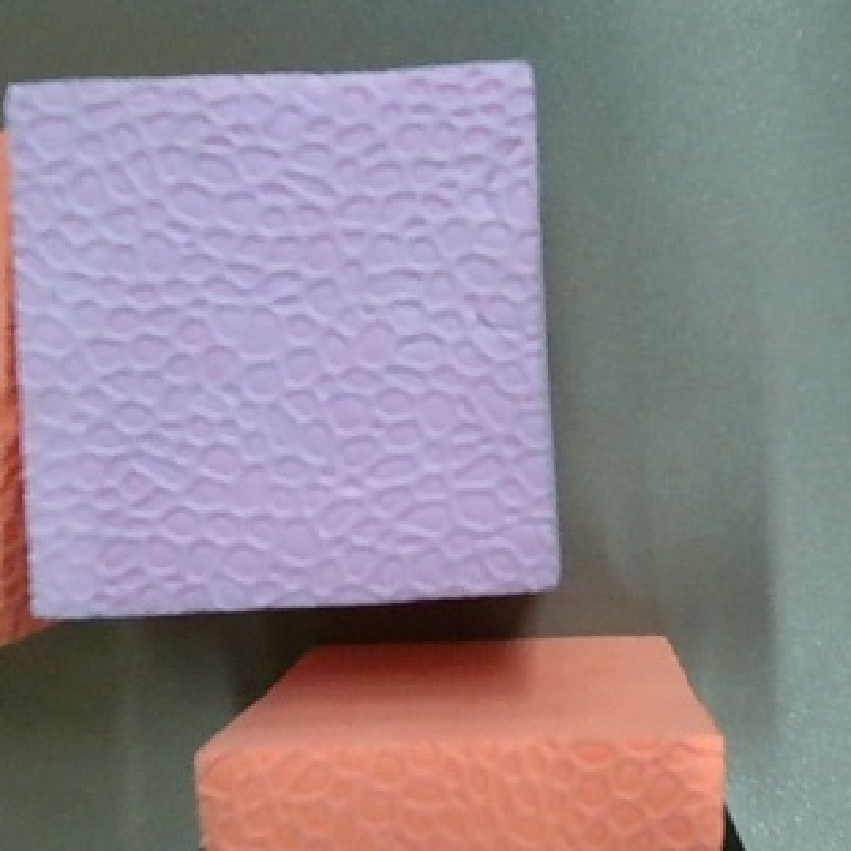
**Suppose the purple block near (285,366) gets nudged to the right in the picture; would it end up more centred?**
Yes.

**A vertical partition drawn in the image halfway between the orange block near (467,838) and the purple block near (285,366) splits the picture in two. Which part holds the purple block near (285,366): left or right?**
Left.

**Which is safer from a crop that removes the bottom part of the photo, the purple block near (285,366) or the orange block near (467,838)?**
The purple block.

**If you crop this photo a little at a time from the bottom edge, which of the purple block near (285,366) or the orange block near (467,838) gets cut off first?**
The orange block.

